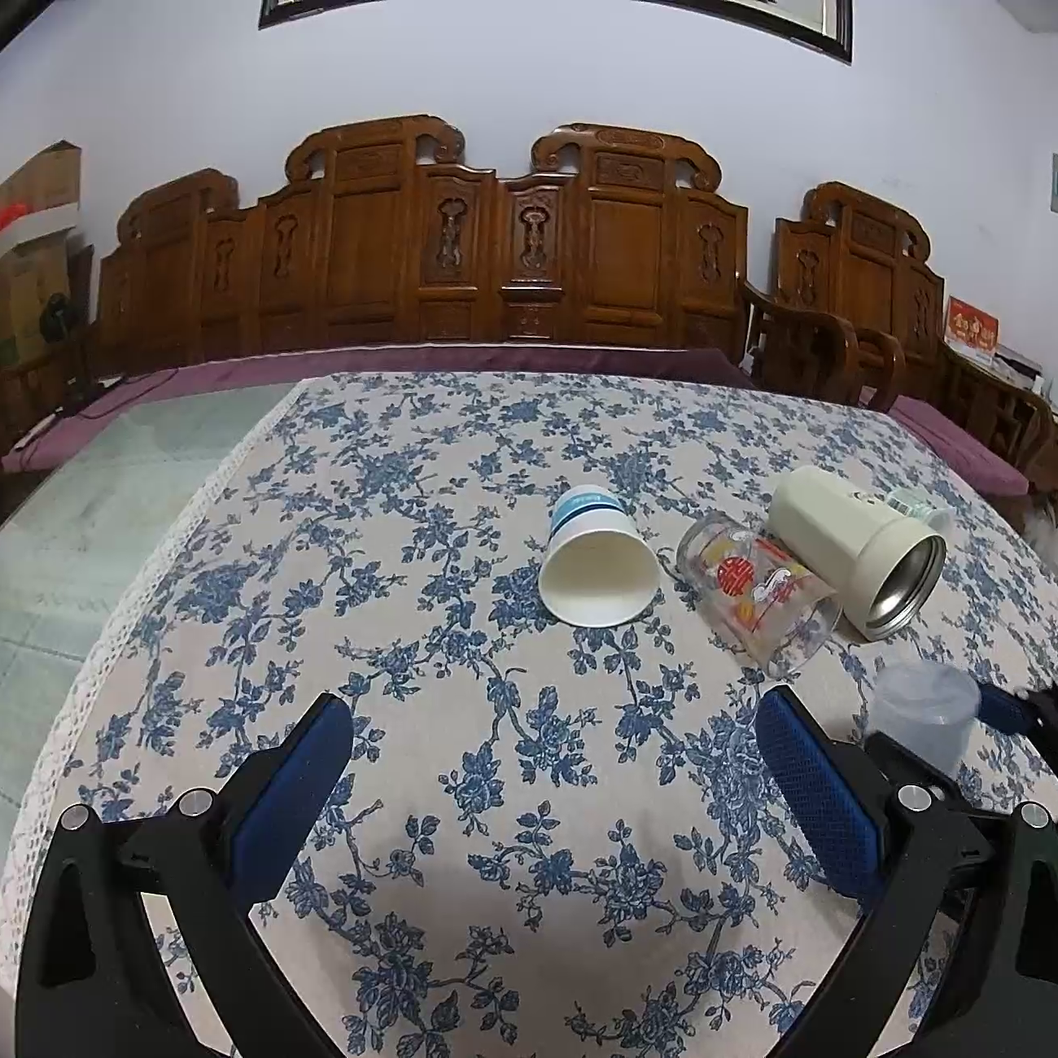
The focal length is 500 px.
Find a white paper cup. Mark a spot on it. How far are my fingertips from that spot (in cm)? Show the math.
Where the fingertips would meet: at (555, 683), depth ≈ 13.1 cm
White paper cup: at (598, 562), depth ≈ 29.4 cm
Ahead = object depth - fingertip depth = 29.4 - 13.1 = 16.3 cm
Right of the fingertips ≈ 2.5 cm
Down from the fingertips ≈ -2.9 cm
Total distance = √(ahead² + right² + down²) = √(16.3² + 2.5² + (-2.9)²) = 16.7 cm
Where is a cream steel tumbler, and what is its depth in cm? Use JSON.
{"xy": [859, 545], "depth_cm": 29.3}
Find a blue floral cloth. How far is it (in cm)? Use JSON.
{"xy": [426, 618], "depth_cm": 30.9}
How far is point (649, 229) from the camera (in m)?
1.14
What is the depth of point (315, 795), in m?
0.09
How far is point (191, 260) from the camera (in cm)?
103.2
